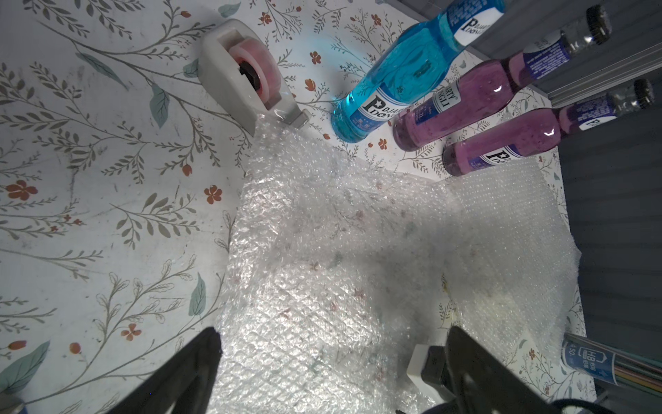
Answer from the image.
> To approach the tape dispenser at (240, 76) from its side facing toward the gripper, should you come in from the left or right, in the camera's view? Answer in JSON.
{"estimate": "right"}
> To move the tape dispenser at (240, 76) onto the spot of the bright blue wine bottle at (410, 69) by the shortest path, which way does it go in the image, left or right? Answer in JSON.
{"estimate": "right"}
